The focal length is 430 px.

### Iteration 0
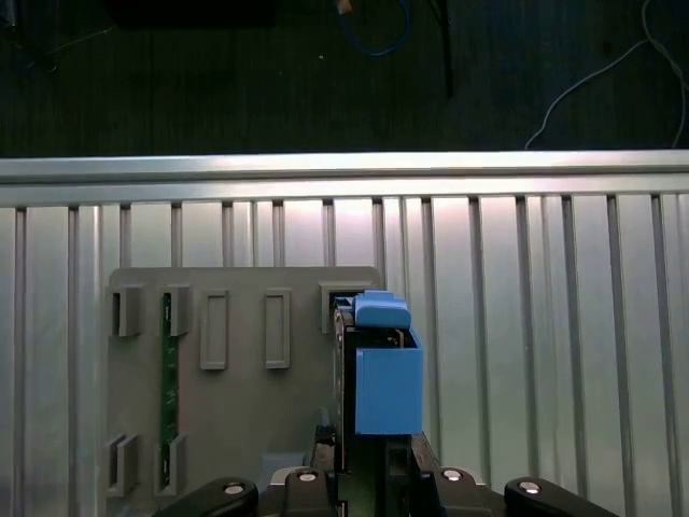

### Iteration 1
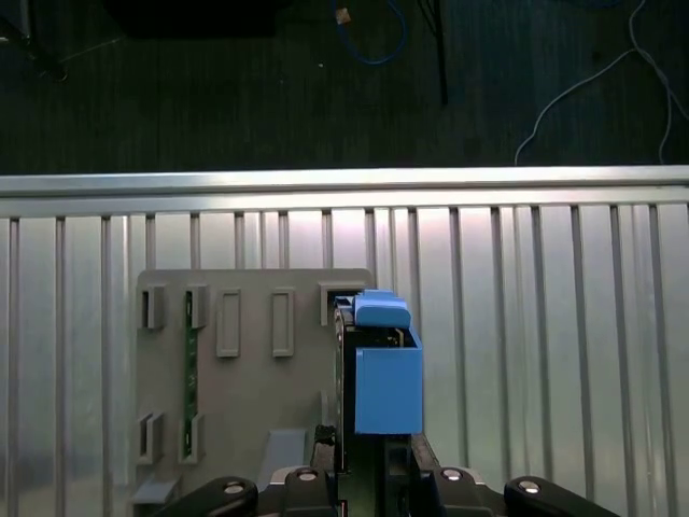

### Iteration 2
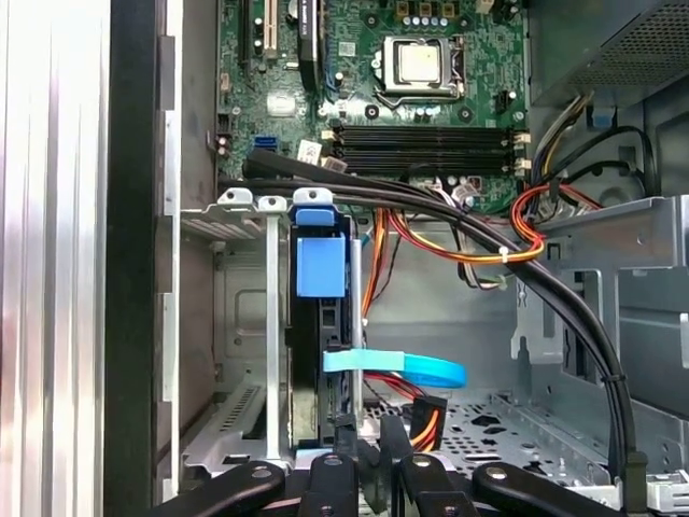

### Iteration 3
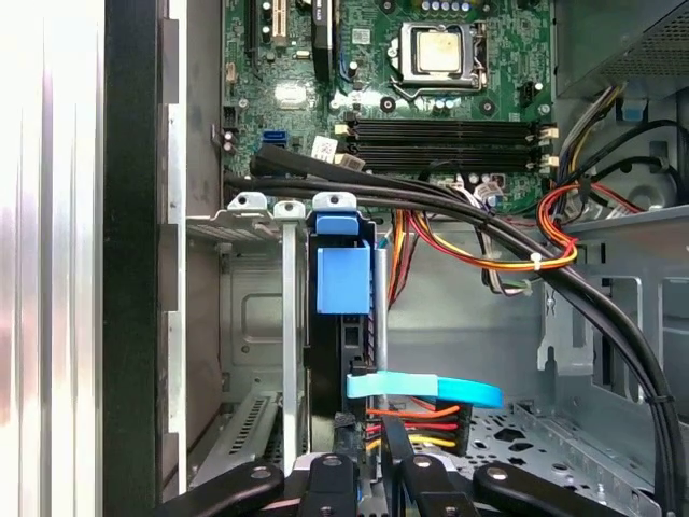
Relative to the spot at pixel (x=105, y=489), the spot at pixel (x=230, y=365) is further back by 16.9 centimeters.
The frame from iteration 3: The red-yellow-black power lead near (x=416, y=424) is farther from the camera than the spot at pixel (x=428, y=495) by 8.1 centimeters.
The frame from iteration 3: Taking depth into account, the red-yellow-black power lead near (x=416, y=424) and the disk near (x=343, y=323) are 5.0 centimeters apart.
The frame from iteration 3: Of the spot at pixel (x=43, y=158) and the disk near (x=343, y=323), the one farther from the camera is the spot at pixel (x=43, y=158).
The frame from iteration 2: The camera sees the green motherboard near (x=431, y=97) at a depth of 33.6 centimeters.
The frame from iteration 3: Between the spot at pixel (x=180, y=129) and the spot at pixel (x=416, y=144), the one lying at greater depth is the spot at pixel (x=416, y=144).
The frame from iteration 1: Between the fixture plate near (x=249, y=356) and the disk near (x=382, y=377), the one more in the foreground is the disk.
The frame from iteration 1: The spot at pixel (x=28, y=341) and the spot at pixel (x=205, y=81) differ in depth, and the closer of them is the spot at pixel (x=28, y=341).
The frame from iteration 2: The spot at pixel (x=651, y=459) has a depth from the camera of 21.1 centimeters.
